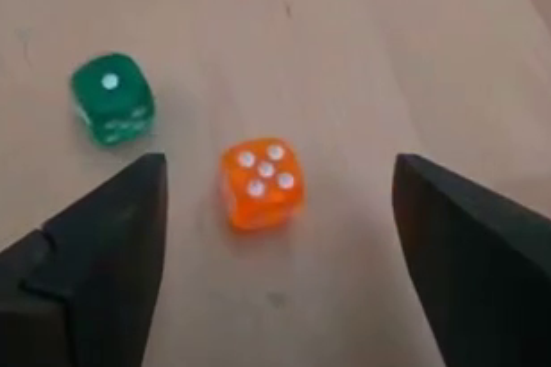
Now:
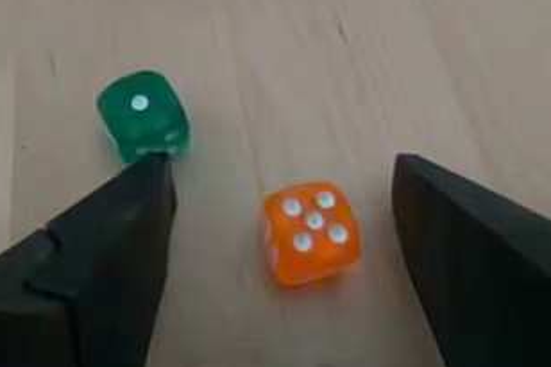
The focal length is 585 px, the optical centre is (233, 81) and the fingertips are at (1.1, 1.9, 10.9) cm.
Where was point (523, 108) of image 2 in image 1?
[446, 84]
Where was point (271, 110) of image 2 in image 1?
[229, 85]
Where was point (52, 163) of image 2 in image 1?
[27, 139]
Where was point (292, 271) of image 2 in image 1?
[246, 215]
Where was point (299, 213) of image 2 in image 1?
[252, 165]
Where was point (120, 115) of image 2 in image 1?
[92, 93]
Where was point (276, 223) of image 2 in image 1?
[232, 174]
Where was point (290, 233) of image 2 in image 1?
[245, 182]
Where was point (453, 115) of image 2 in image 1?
[387, 89]
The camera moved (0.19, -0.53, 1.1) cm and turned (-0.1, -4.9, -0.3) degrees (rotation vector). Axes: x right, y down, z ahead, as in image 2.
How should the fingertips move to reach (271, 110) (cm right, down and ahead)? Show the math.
Same point in image 1: (229, 85)
Lens distortion: small
Without the rotation = (229, 85) rotated by (0.1, 4.9, 0.3) degrees = (279, 84)
Parallax in y = 84 − 110 = -26 px
Pixels from centre = 84 − 81 = 3 px
Depth = (focal length × move down − pixels from centre × move ahead) / parallax = (585 × (-0.53) − 3 × 1.1) / (-26) = (-310.05 − 3.3) / (-26) = -313.35 / (-26) = 12.1 cm
Right of the camera = (x − centre x) × depth / focal length = (271 − 233) × 12.1 / 585 = 0.8 cm
Down from the camera = (y − centre y) × depth / focal length = (110 − 81) × 12.1 / 585 = 0.6 cm
From the fingertips = (right, down, depth) − fingertips = (0.8, 0.6, 12.1) − (1.1, 1.9, 10.9) = (-0.3, -1.3, 1.2) cm
Would closing now pinch that exact spot? maybe
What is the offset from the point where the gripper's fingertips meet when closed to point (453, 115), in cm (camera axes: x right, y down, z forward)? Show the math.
Same point in image 1: (387, 89)
Lens distortion: small
Without the rotation = (387, 89) rotated by (0.1, 4.9, 0.3) degrees = (442, 89)
Parallax in y = 89 − 115 = -26 px
Pixels from centre = 89 − 81 = 8 px
Depth = (focal length × move down − pixels from centre × move ahead) / parallax = (585 × (-0.53) − 8 × 1.1) / (-26) = (-310.05 − 8.8) / (-26) = -318.85 / (-26) = 12.3 cm
Right of the camera = (x − centre x) × depth / focal length = (453 − 233) × 12.3 / 585 = 4.6 cm
Down from the camera = (y − centre y) × depth / focal length = (115 − 81) × 12.3 / 585 = 0.7 cm
From the fingertips = (right, down, depth) − fingertips = (4.6, 0.7, 12.3) − (1.1, 1.9, 10.9) = (3.5, -1.2, 1.4) cm
Would closing now pinch that exact spot? no
